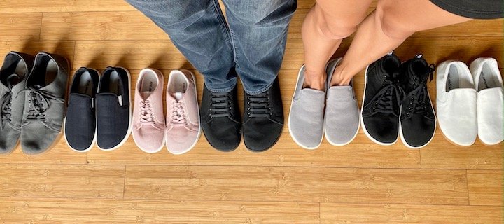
depth to the white canvas shoe seen at (488, 100): 5 feet.
depth to the black sneaker seen at (416, 103): 5 feet.
depth at pixel (141, 25): 5 feet.
estimated depth of pixel (264, 119): 5 feet.
